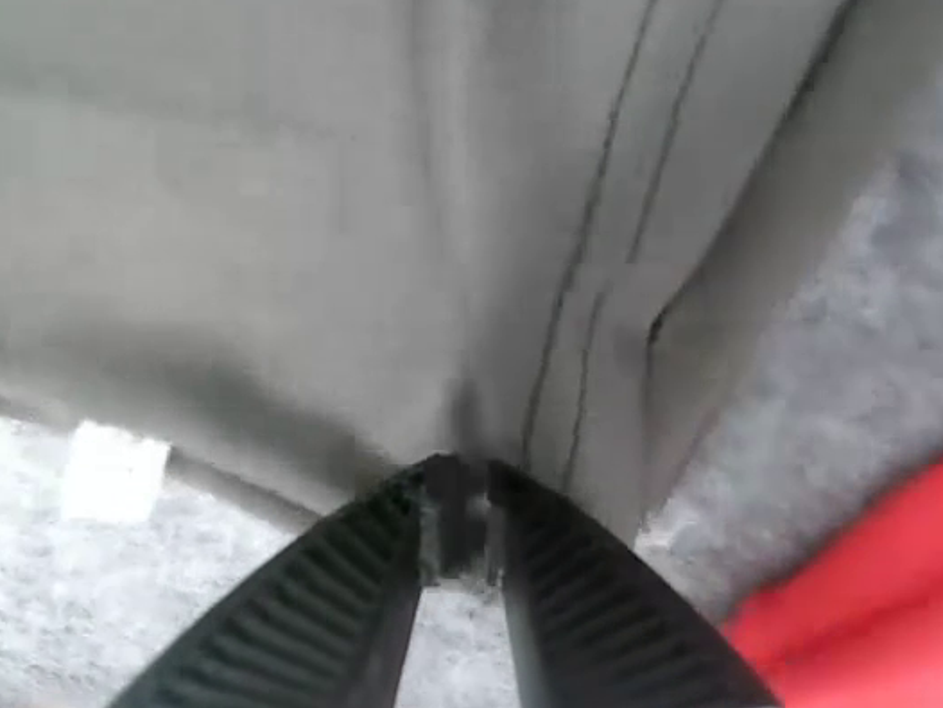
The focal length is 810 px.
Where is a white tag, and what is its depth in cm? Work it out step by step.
Position in the image: (113, 474)
Opposite edges: (66, 467), (158, 490)
Apparent span = √((158 - 66)² + (490 - 467)²) = 95 px
Physical span ≈ 1.9 cm
Depth = focal length · physical span / apparent span = 810 · 1.9 / 95 = 16.2 cm
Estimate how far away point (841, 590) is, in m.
0.126
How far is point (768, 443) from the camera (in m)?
0.126
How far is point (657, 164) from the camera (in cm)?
10.0
